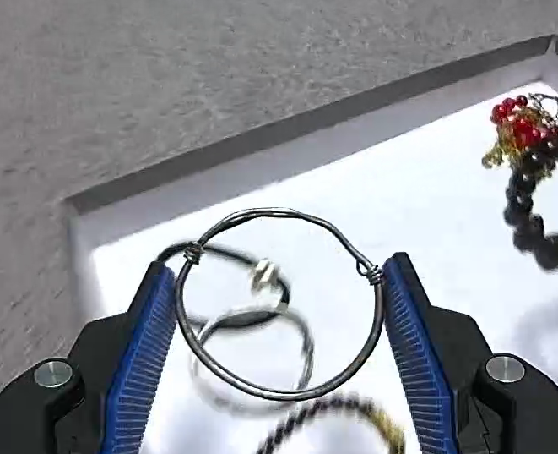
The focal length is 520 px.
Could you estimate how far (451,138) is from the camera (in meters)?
0.268

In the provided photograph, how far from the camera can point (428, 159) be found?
0.261 m

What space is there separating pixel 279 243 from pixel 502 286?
103 millimetres

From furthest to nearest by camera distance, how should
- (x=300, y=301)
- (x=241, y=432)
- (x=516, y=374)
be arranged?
(x=300, y=301), (x=241, y=432), (x=516, y=374)

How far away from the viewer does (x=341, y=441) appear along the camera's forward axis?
0.598 feet

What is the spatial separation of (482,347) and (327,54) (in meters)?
0.265

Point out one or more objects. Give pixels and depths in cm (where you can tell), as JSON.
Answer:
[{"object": "thin silver wire bangle", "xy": [333, 378]}, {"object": "grey tray", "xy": [307, 127], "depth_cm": 24.3}]

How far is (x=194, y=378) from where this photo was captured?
200 millimetres

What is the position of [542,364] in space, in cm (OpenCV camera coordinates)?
(10.8, 6.1, 19.2)

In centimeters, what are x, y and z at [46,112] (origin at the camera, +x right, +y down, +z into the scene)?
(-14.4, -6.7, 29.3)

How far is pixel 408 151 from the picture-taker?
265 millimetres

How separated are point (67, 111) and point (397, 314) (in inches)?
10.05

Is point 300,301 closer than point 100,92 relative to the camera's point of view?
Yes

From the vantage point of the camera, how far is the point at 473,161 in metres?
0.258

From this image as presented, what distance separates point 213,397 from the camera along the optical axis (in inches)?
7.69

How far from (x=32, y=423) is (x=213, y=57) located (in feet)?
0.943

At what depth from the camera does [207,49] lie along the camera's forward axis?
1.072 ft

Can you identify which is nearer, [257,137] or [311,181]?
[257,137]
